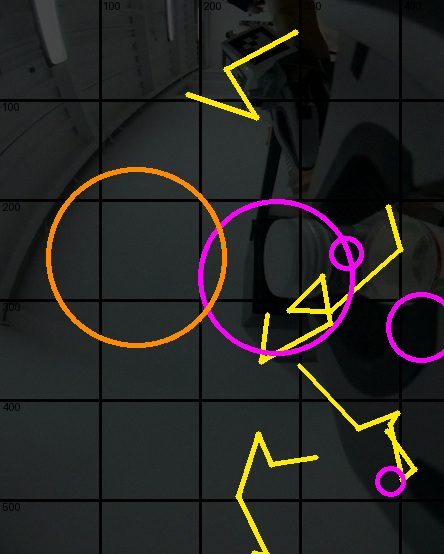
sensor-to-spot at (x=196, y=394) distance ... 0.7 metres
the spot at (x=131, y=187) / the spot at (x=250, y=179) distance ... 1.1 metres
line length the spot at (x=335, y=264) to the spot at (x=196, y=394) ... 0.8 metres
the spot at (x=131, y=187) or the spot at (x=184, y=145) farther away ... The spot at (x=184, y=145)
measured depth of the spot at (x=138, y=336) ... 0.9 metres
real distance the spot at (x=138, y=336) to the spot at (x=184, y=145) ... 1.9 metres
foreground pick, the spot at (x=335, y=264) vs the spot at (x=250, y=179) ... The spot at (x=335, y=264)
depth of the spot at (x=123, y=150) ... 1.6 metres
